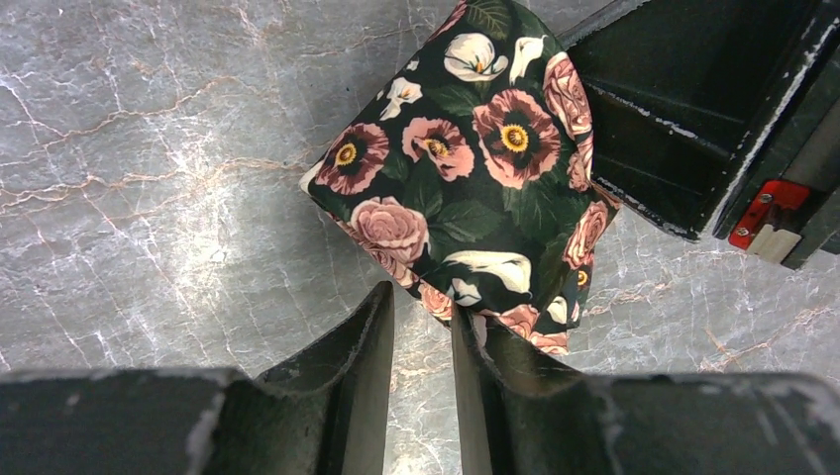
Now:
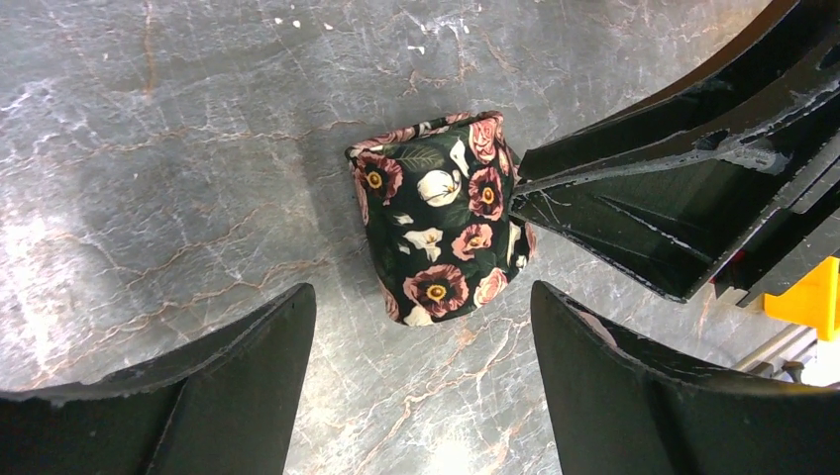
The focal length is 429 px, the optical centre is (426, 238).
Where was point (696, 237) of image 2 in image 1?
moved
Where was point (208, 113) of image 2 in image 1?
out of view
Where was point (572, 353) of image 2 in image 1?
on the gripper
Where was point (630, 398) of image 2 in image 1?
on the gripper
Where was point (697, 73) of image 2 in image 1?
moved
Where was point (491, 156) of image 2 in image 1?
moved
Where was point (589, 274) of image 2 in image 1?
[705, 269]
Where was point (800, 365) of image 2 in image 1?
out of view
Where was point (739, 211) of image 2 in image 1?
moved
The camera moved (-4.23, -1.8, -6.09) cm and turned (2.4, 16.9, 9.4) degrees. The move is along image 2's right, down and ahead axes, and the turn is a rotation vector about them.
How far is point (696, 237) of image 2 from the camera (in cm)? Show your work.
In image 1: it moved, so can't triangulate
Estimated depth ≈ 15.8 cm
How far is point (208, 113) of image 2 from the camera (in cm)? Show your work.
In image 1: out of view, so can't triangulate
Estimated depth ≈ 15.7 cm
